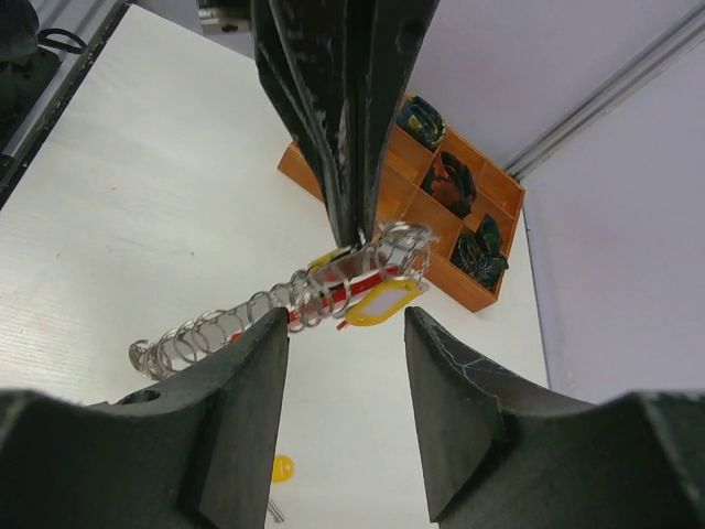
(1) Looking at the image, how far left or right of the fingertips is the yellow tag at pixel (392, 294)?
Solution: Right 0.7 inches.
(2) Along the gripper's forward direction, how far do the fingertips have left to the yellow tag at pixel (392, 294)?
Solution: 0.9 inches.
